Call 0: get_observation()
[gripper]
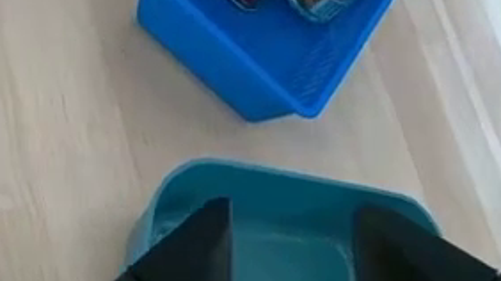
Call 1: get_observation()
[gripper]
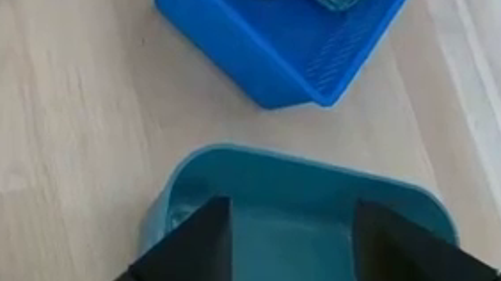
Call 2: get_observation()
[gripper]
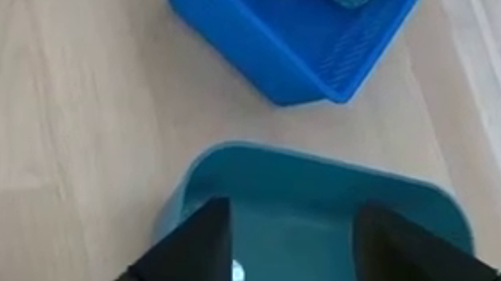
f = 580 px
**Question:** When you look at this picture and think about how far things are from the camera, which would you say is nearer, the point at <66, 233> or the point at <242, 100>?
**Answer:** The point at <66, 233> is nearer.

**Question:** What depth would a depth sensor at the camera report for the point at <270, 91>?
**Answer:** That's 31.7 centimeters.

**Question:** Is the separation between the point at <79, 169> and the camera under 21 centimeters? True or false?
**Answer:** False.

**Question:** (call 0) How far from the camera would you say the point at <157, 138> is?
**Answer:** Roughly 30.0 centimeters from the viewpoint.

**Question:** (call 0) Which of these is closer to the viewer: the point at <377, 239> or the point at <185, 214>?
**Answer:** The point at <377, 239> is closer to the camera.

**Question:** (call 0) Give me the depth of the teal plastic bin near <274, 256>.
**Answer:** I'd estimate 30.7 centimeters.

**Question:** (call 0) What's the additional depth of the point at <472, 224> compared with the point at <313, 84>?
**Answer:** Looks like 8.2 centimeters.

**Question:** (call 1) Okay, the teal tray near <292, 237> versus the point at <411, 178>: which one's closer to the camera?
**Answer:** The teal tray near <292, 237>, it seems.

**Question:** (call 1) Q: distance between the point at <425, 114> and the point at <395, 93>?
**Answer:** The distance is about 2.7 centimeters.

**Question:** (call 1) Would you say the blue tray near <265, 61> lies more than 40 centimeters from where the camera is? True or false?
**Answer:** False.

